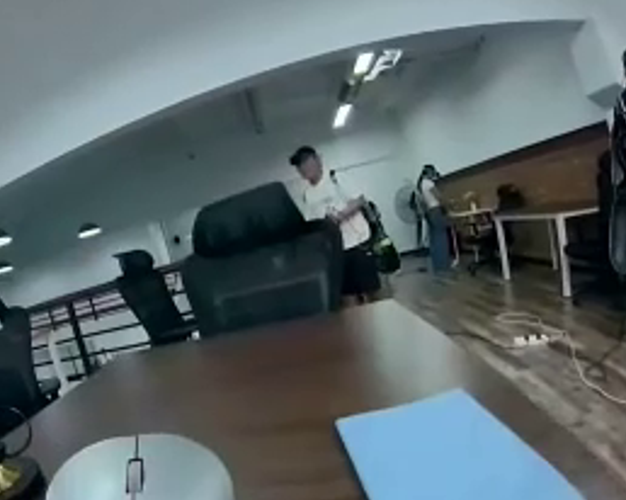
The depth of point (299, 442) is 396 millimetres.
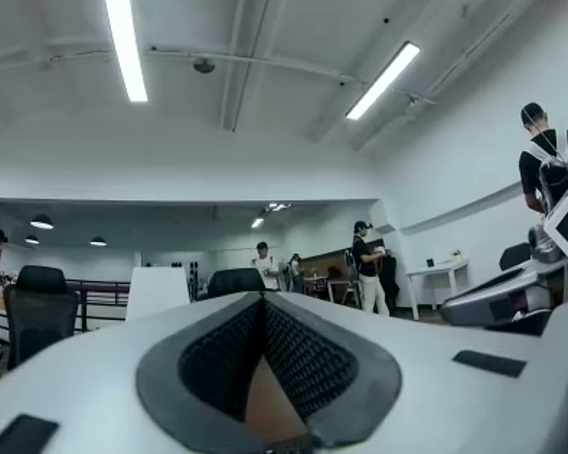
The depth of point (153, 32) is 1622 millimetres.
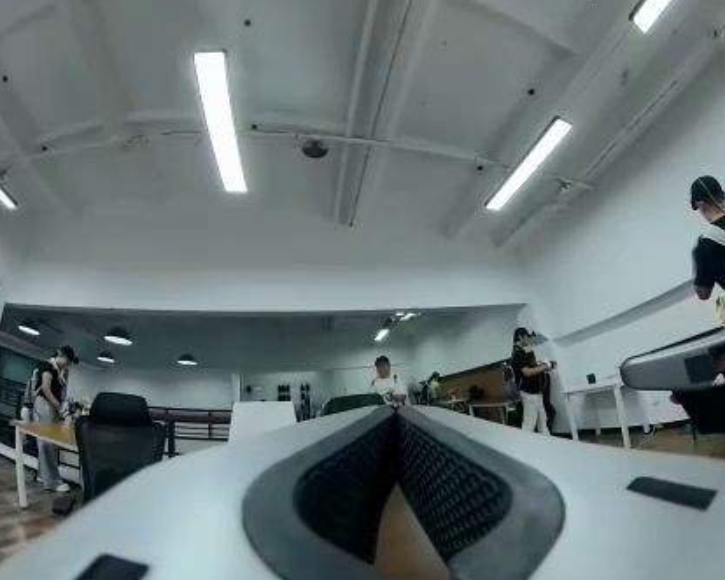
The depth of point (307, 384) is 5513 millimetres.
